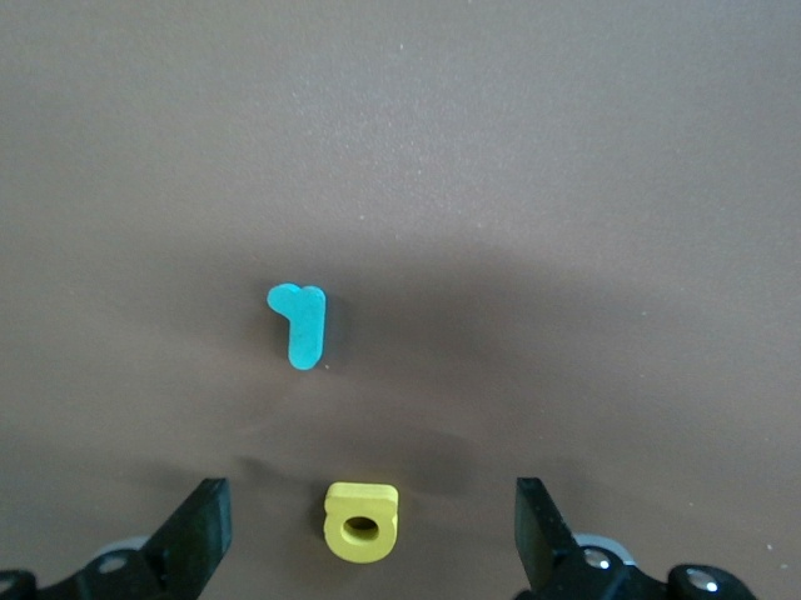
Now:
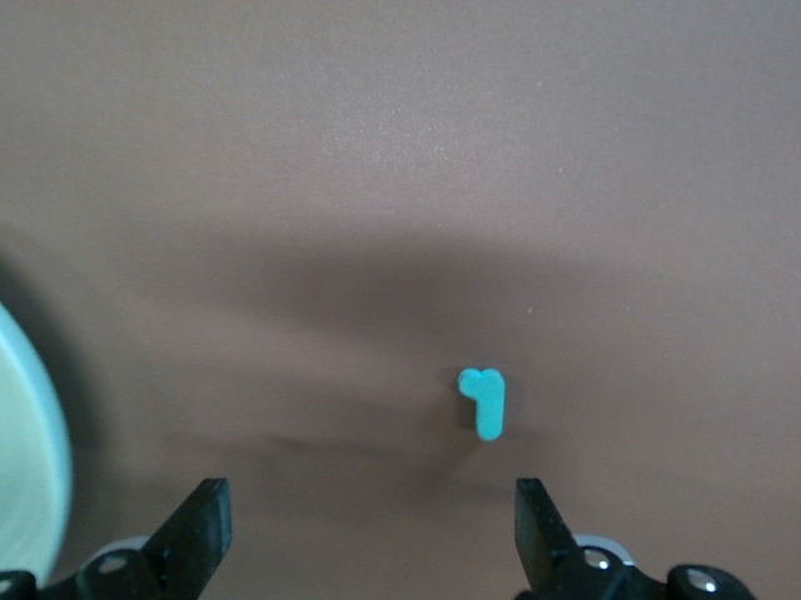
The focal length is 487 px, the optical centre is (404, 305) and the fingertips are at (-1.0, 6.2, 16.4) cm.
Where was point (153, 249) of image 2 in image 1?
out of view
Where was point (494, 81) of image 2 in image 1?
out of view
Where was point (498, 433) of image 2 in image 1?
[314, 361]
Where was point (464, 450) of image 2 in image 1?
[280, 383]
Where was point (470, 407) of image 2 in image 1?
[285, 328]
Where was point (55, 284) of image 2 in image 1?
out of view
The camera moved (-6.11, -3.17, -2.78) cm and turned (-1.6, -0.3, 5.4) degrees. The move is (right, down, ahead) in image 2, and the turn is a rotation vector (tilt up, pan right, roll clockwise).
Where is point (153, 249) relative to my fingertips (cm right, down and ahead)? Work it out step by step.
In image 1: out of view, so can't triangulate
Depth ≈ 17.4 cm
Right of the camera = (x - centre x) · depth / focal length = (153 - 404) · 17.4 / 487 = -9.0 cm
Down from the camera = (y - centre y) · depth / focal length = (249 - 305) · 17.4 / 487 = -2.0 cm
From the fingertips = (right, down, depth) - fingertips = (-9.0, -2.0, 17.4) - (-1.0, 6.2, 16.4) = (-8.0, -8.2, 1.0) cm
Between the fingers? no
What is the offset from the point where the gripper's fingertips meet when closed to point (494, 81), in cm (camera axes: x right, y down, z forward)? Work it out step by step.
In image 1: out of view, so can't triangulate
Depth ≈ 16.1 cm
Right of the camera = (x - centre x) · depth / focal length = (494 - 404) · 16.1 / 487 = 3.0 cm
Down from the camera = (y - centre y) · depth / focal length = (81 - 305) · 16.1 / 487 = -7.4 cm
From the fingertips = (right, down, depth) - fingertips = (3.0, -7.4, 16.1) - (-1.0, 6.2, 16.4) = (4.0, -13.6, -0.3) cm
Between the fingers? no
